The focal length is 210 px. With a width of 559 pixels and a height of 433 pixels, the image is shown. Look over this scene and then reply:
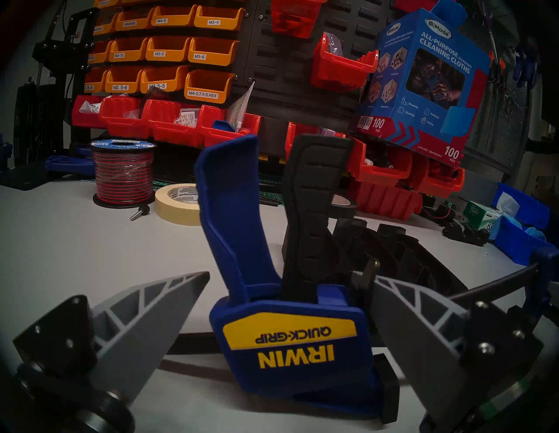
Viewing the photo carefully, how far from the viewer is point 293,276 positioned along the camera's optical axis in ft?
0.325

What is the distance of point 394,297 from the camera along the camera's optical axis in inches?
3.00

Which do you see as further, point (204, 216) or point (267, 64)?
point (267, 64)

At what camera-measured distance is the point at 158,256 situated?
20.9 centimetres

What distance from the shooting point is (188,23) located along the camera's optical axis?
0.360 meters

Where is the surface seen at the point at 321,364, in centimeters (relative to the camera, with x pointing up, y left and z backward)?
(-6.6, -1.9, -8.9)

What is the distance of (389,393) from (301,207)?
11.5 centimetres

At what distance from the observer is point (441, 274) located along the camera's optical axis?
0.559 ft

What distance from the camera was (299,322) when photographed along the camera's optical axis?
3.45 inches

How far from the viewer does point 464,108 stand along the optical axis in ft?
1.030

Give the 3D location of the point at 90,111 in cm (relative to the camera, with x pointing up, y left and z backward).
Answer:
(21.8, 38.7, -35.5)

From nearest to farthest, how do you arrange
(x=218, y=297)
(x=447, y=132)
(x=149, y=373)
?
(x=149, y=373) → (x=218, y=297) → (x=447, y=132)

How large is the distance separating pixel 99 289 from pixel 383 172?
1.450ft

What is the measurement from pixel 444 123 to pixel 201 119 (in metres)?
0.425

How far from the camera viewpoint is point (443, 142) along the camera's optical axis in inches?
13.59

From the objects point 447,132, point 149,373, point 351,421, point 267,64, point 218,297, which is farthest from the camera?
point 267,64

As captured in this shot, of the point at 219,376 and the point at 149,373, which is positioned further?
the point at 219,376

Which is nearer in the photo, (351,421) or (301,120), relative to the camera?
(351,421)

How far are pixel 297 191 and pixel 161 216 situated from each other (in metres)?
0.255

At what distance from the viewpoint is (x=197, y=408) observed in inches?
3.91

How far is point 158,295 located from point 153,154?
30.6cm

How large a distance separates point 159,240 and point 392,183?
1.361 ft

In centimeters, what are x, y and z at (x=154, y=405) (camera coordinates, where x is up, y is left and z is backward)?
(-10.4, 6.9, -9.3)
